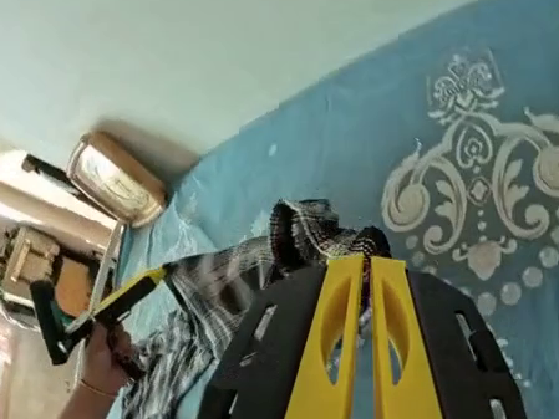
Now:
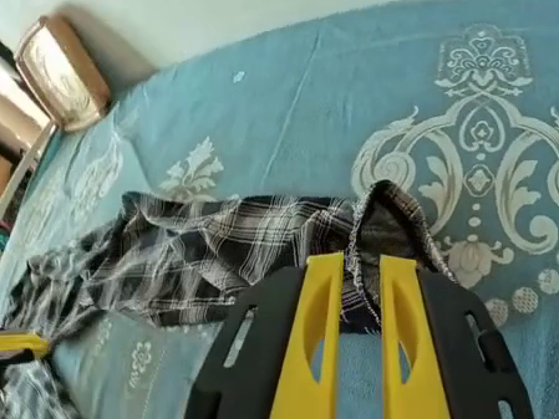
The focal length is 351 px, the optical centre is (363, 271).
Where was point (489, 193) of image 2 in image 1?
[489, 198]
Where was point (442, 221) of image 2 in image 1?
[457, 232]
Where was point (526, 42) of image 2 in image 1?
[494, 55]
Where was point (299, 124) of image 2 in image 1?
[332, 181]
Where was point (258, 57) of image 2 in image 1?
[284, 129]
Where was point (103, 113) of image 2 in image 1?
[165, 205]
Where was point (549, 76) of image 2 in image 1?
[518, 80]
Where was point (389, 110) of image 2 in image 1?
[398, 150]
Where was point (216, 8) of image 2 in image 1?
[234, 95]
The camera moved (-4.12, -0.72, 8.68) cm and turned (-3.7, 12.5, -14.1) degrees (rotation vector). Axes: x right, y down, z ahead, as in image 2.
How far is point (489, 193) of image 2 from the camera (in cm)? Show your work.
In image 1: (489, 198)
Lens distortion: too large to triangulate
Depth by eye ≈ 31.4 cm
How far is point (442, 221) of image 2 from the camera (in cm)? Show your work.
In image 1: (457, 232)
Lens distortion: small
Corrected for the turn = (457, 232) rotated by (3.7, -12.5, 14.1) degrees = (389, 225)
Parallax in x = 389 - 442 = -53 px
Pixels from centre = 389 - 363 = 26 px
Depth = (focal length · move right - pixels from centre · move ahead) / parallax = (351 · (-4.12) - 26 · 8.68) / (-53) = (-1446.12 - 225.68) / (-53) = -1671.8 / (-53) = 31.5 cm
